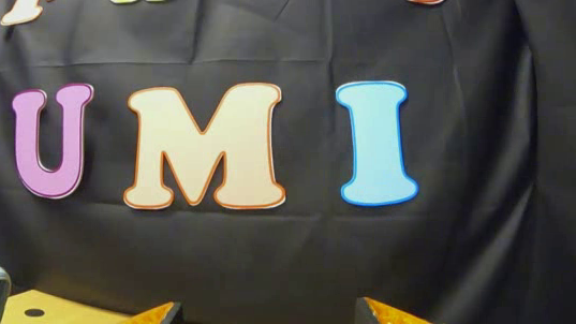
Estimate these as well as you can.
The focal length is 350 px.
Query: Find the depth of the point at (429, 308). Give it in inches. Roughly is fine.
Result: roughly 30 inches
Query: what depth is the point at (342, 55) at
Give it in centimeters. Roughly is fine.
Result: roughly 78 centimeters
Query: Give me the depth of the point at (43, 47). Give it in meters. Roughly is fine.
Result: roughly 0.75 meters
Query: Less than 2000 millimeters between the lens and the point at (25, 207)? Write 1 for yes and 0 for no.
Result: 1
